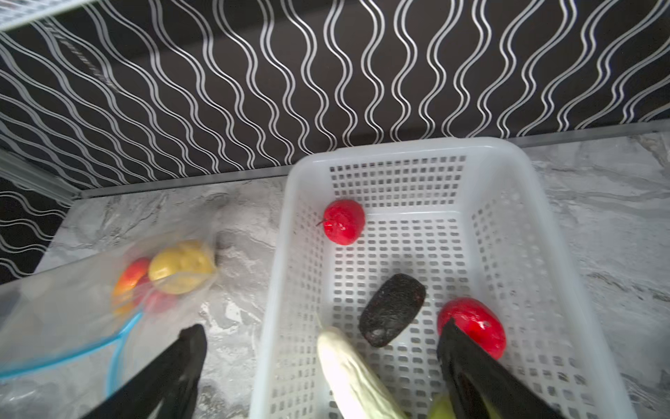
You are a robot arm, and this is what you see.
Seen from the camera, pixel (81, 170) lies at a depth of 0.53 m.
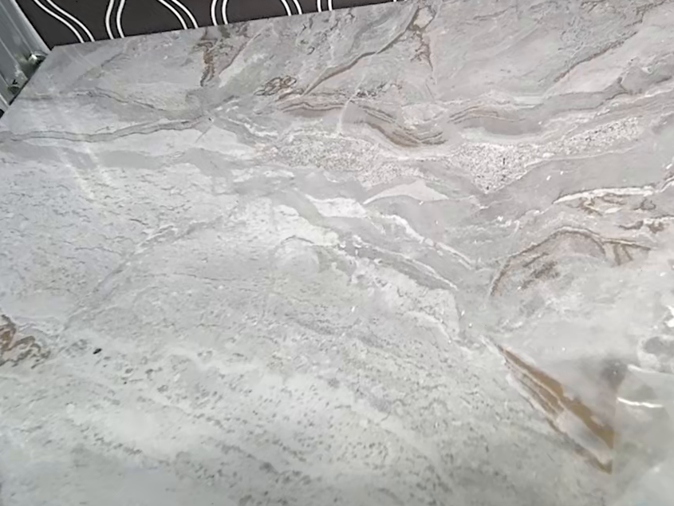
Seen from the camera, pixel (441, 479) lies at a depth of 0.16 m.
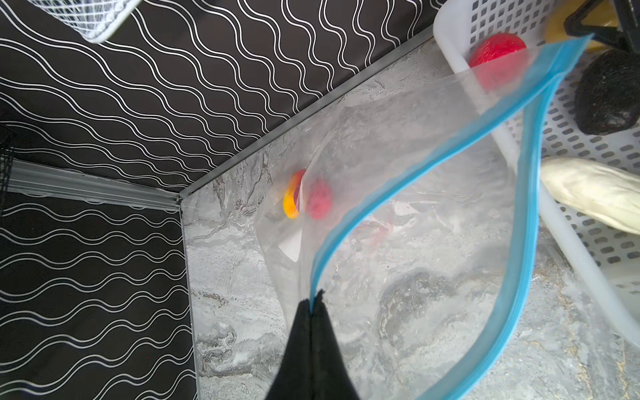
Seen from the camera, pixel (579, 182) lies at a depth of 0.22 m.
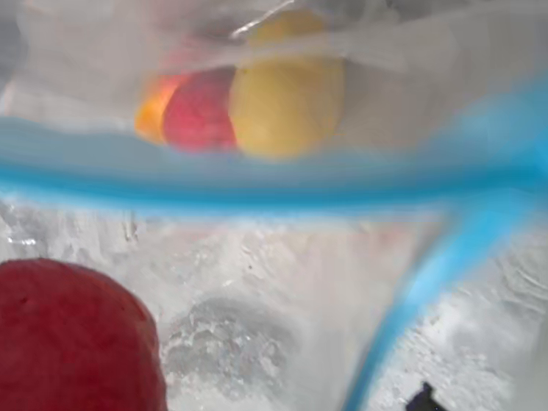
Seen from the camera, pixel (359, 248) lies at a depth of 0.28 m.
